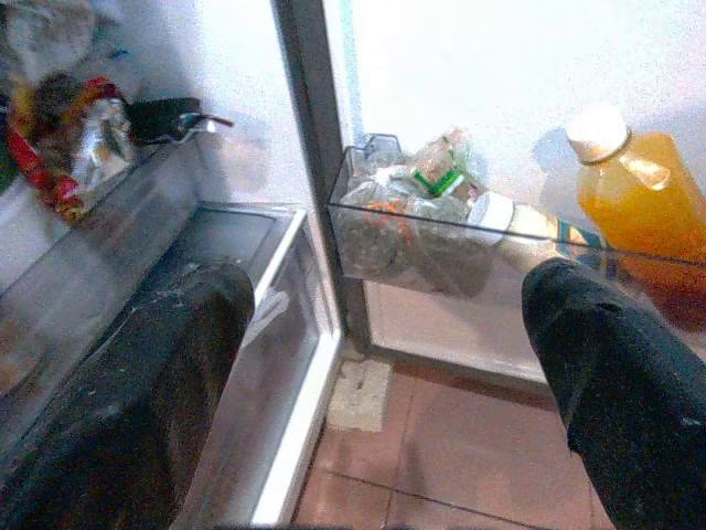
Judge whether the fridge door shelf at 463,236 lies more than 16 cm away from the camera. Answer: Yes.
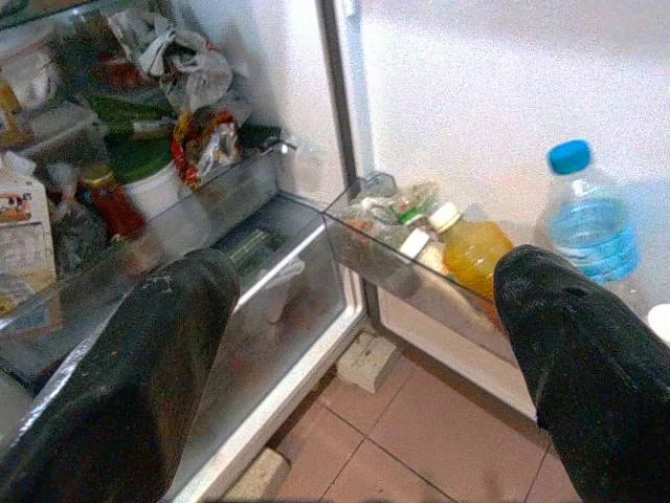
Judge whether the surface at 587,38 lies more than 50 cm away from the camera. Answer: No.
